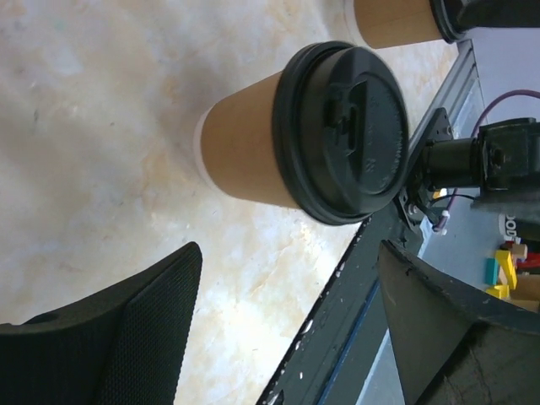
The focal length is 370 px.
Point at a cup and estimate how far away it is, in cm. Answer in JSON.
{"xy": [302, 138], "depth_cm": 15.7}
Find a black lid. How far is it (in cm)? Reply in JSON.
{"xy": [339, 124], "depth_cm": 15.9}
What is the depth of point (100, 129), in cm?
18.4
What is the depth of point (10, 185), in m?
0.156
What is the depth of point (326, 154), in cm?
15.3
